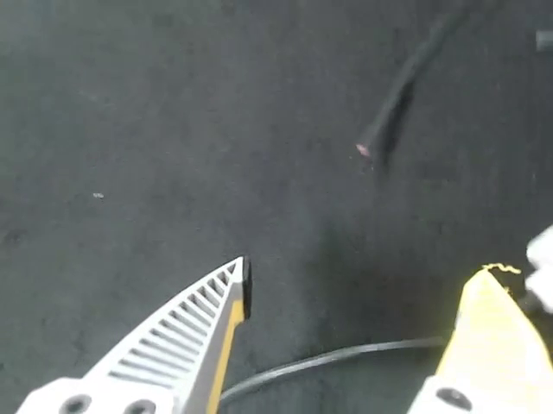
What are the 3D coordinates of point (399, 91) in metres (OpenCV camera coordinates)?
(0.053, -0.044, 0.159)

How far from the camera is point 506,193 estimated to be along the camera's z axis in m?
0.145

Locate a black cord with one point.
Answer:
(346,355)

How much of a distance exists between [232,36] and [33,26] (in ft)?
0.373

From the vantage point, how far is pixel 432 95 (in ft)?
0.516

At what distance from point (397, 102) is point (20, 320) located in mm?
196

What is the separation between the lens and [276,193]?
6.52 inches

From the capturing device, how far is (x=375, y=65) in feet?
0.540

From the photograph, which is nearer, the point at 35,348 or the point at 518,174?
the point at 518,174

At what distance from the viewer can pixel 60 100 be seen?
0.653 feet

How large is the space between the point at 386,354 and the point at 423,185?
66 millimetres

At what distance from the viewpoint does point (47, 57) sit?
0.205m

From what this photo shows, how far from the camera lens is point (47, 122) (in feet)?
0.653

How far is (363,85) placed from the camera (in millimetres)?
164

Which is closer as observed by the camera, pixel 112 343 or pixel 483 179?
pixel 483 179

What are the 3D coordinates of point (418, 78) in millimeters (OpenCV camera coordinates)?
(61, -50, 160)

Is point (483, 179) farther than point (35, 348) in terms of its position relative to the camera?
No

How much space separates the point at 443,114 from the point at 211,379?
0.423 feet
